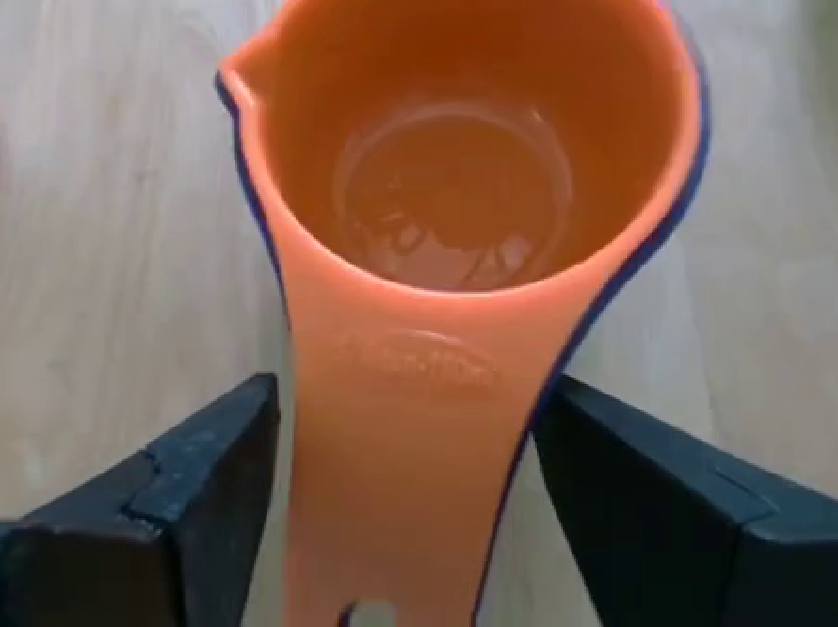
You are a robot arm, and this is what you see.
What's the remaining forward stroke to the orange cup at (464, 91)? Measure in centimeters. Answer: about 5.5 centimeters
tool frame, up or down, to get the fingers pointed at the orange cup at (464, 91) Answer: up
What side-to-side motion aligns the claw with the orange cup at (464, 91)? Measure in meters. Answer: 0.018 meters to the right
